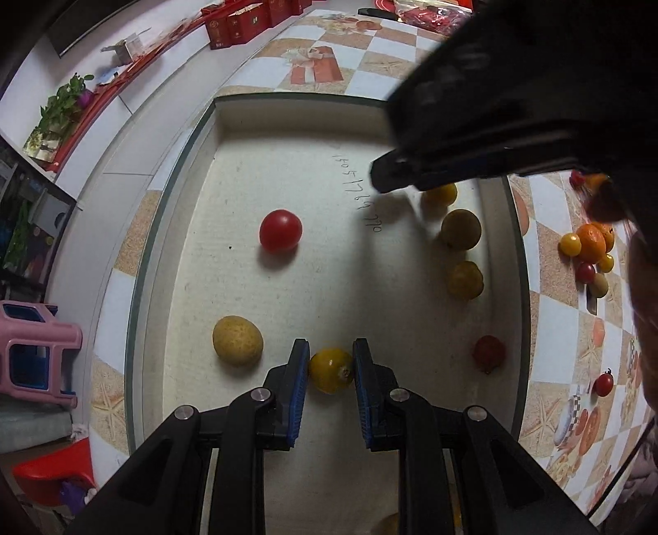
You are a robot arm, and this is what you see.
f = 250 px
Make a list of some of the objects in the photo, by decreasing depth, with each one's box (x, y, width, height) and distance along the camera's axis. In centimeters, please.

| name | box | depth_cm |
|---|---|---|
| small brown potato | [439, 209, 43, 42] | 12.9 |
| red cherry tomato | [259, 209, 43, 44] | 12.4 |
| red cherry tomato | [473, 335, 33, 39] | 12.0 |
| small brown potato | [212, 316, 52, 50] | 10.9 |

